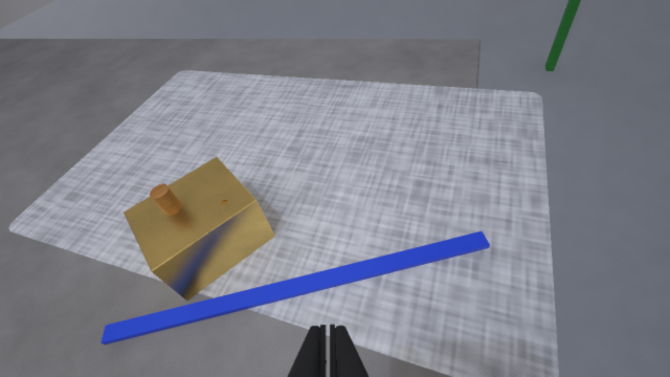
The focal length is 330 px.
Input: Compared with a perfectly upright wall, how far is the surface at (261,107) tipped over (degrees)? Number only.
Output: 90
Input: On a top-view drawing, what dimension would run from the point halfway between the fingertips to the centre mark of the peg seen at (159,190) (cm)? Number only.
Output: 15
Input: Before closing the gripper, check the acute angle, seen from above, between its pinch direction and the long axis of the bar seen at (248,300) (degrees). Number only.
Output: 10
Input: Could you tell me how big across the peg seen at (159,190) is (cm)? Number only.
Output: 1
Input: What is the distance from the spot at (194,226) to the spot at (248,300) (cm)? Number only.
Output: 6
